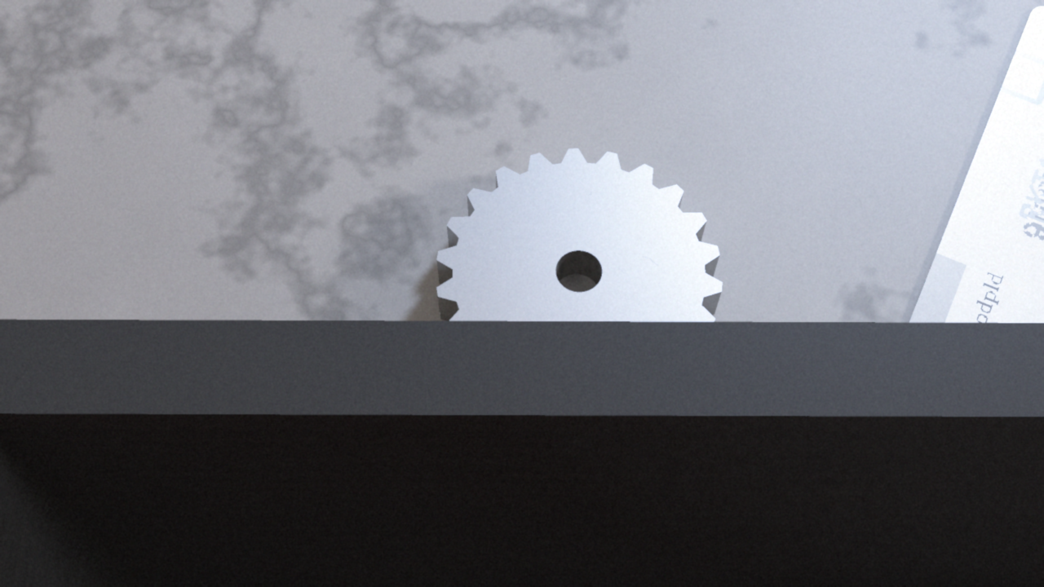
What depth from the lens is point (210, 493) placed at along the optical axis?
0.468 feet

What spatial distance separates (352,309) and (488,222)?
0.099ft

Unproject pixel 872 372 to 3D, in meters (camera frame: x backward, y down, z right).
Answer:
(-0.124, 0.007, 0.031)

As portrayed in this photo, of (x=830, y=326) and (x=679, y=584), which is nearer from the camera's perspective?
(x=830, y=326)

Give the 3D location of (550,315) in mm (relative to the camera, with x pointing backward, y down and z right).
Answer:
(-247, 4, 5)

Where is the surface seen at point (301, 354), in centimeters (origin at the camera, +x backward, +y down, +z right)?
(-12.4, 0.5, -2.0)

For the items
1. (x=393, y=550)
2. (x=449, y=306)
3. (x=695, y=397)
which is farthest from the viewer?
(x=449, y=306)

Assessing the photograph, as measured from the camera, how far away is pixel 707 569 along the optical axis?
0.559 ft

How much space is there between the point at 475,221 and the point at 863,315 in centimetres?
7.4

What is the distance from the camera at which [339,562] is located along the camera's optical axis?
16.7cm

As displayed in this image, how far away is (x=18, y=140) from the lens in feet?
0.899

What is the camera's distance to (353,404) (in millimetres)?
122

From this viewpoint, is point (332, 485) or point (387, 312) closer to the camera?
point (332, 485)

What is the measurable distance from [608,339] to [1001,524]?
0.057 m

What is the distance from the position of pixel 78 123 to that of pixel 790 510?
182 mm

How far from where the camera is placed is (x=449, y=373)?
0.406 ft

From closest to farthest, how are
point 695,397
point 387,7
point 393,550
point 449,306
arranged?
point 695,397 → point 393,550 → point 449,306 → point 387,7

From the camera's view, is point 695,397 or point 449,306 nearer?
point 695,397

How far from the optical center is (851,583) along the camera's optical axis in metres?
0.176

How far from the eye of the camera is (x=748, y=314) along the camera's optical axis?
25.8 centimetres

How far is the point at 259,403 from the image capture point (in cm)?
12.2

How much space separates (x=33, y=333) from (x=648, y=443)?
0.186 ft

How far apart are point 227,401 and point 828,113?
0.602 feet
